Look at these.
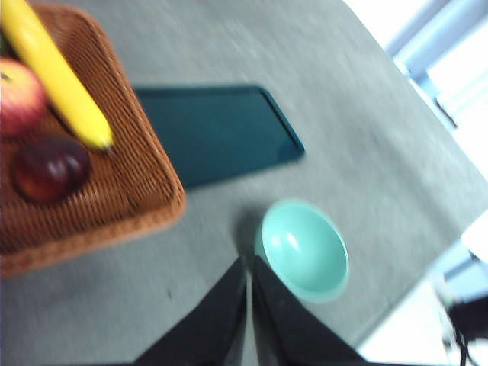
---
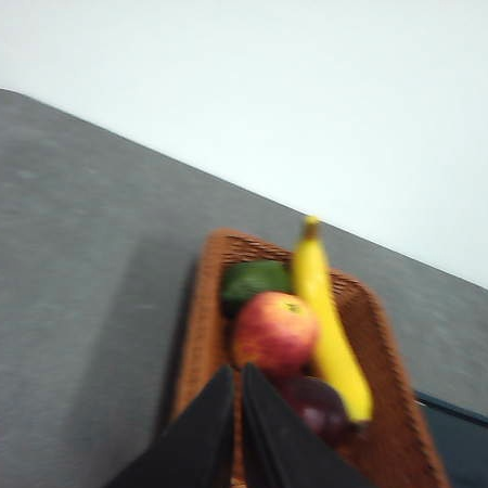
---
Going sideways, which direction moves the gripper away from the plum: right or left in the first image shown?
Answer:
Right
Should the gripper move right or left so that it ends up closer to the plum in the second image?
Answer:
Right
